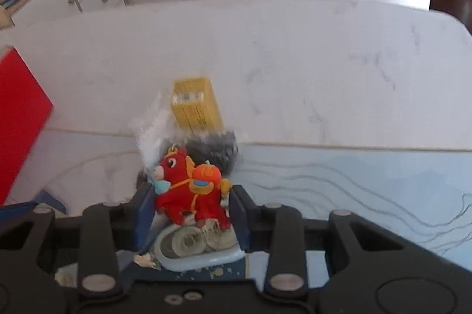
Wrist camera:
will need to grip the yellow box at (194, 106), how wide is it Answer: 3.7 cm
